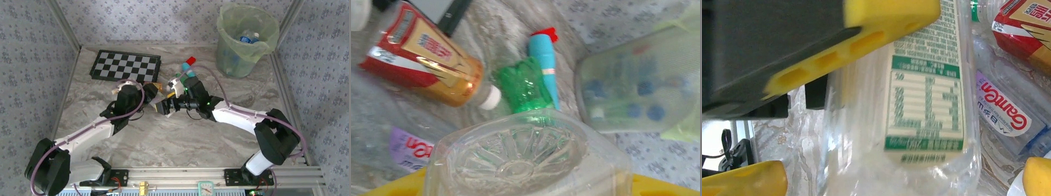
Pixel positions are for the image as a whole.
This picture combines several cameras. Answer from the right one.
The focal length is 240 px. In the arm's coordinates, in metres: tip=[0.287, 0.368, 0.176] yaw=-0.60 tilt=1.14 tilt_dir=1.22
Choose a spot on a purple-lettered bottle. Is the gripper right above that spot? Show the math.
Purple-lettered bottle: pixel (1008, 109)
Spot straight below the gripper: (905, 171)
Gap right in the picture ≈ 0.038 m
Gap up in the picture ≈ 0.063 m
Picture right, in the arm's axes = (cos(yaw), sin(yaw)) = (cos(-0.60), sin(-0.60)) = (0.825, -0.565)
Picture up, in the arm's axes = (-sin(yaw), cos(yaw)) = (0.565, 0.825)
Move = gap right · picture right + gap up · picture up = 0.038 · (0.825, -0.565) + 0.063 · (0.565, 0.825) = (0.067, 0.031) m
New position = tip + move = (0.287, 0.368) + (0.067, 0.031) = (0.354, 0.399) m
Distance to move = √(0.067² + 0.031²) = 0.074 m
Lined up (within 0.02 m)? 0.074 ≥ 0.02, so no
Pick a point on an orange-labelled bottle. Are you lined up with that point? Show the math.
Orange-labelled bottle: pixel (1046, 29)
Spot straight below the gripper: (905, 171)
Gap right in the picture ≈ 0.084 m
Gap up in the picture ≈ 0.120 m
Picture right, in the arm's axes = (cos(yaw), sin(yaw)) = (cos(-0.60), sin(-0.60)) = (0.825, -0.565)
Picture up, in the arm's axes = (-sin(yaw), cos(yaw)) = (0.565, 0.825)
Move = gap right · picture right + gap up · picture up = 0.084 · (0.825, -0.565) + 0.120 · (0.565, 0.825) = (0.137, 0.052) m
New position = tip + move = (0.287, 0.368) + (0.137, 0.052) = (0.424, 0.420) m
Distance to move = √(0.137² + 0.052²) = 0.147 m
Lined up (within 0.02 m)? 0.147 ≥ 0.02, so no
